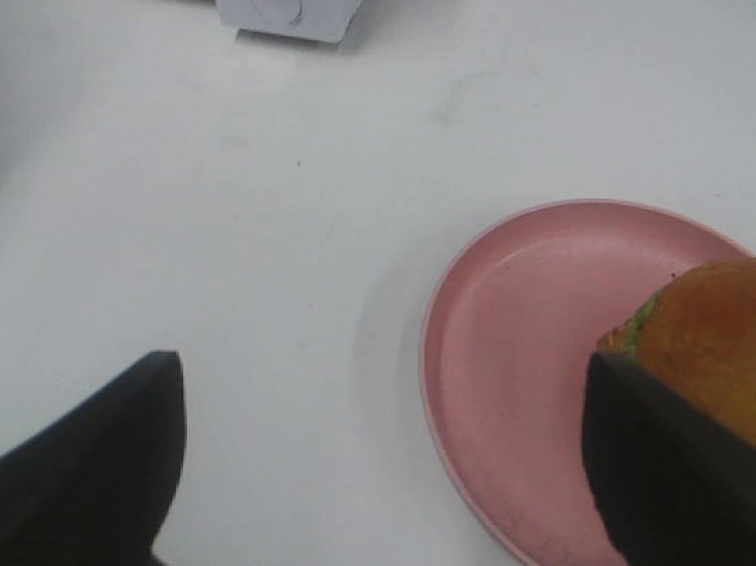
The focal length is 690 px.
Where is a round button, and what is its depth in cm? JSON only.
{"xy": [278, 2], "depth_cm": 48.2}
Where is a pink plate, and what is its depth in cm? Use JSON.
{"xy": [527, 300], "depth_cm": 38.8}
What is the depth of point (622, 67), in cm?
51.1
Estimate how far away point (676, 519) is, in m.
0.091
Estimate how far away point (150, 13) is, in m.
0.544
